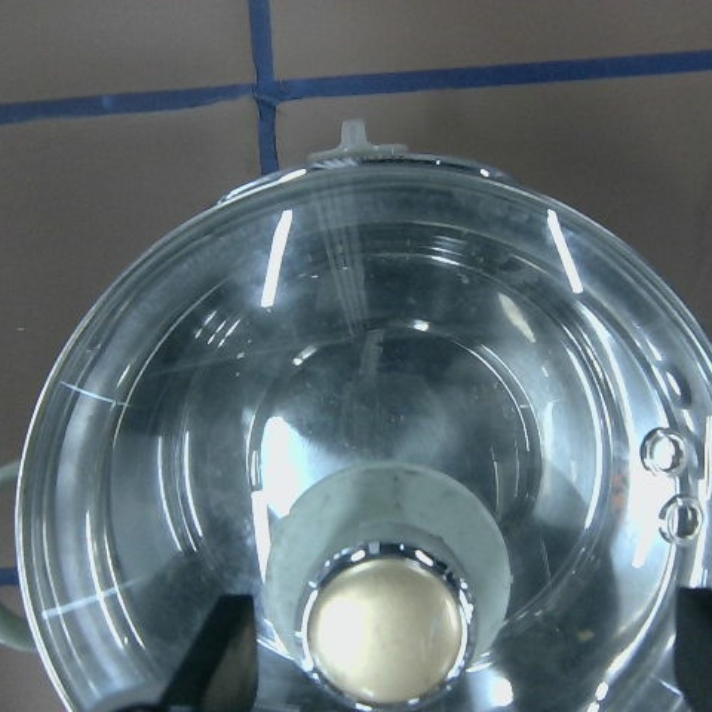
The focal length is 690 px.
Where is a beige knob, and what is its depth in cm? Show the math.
Pixel: (384, 632)
Endpoints: (332, 686), (441, 577)
Size in pixels = √((441 − 332)² + (686 − 577)²) = 154 px
Physical size ≈ 3.7 cm
Distance = focal length × physical size ÷ size in pixels = 690 × 3.7 ÷ 154 = 16.6 cm
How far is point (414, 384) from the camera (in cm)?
26.6
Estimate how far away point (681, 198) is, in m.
0.35
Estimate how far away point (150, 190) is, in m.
0.34
